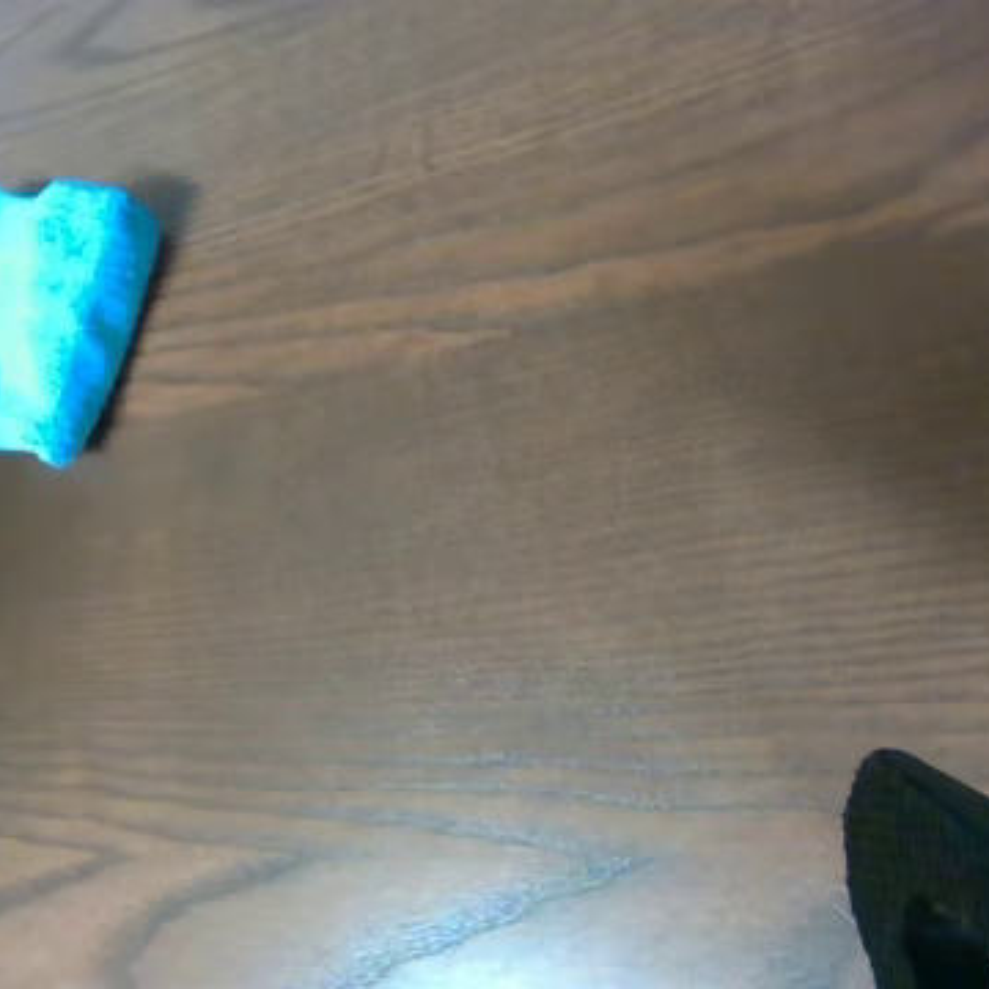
Is the cloth at [17, 276] less than 700 millimetres from where the fingers end? (Y/N)
Y

